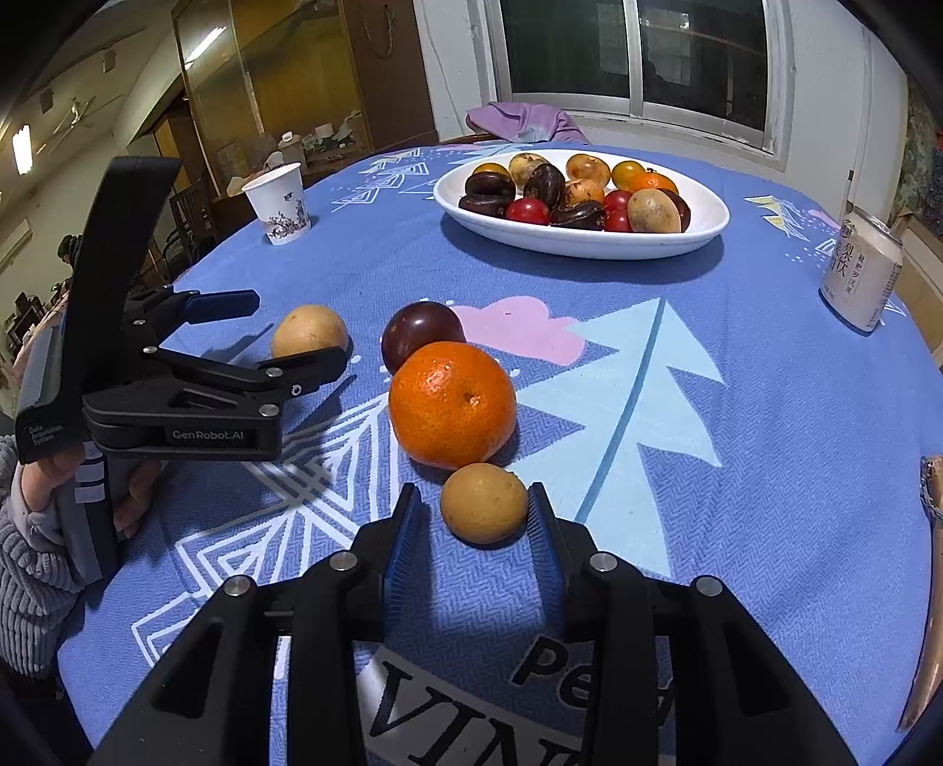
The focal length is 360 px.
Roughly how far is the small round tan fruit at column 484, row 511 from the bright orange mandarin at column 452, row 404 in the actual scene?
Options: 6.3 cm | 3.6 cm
3.6 cm
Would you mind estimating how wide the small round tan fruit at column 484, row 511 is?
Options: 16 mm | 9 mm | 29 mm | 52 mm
29 mm
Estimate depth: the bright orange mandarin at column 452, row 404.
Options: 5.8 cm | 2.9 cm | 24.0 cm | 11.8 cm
11.8 cm
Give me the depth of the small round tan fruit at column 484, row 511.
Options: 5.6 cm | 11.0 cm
11.0 cm
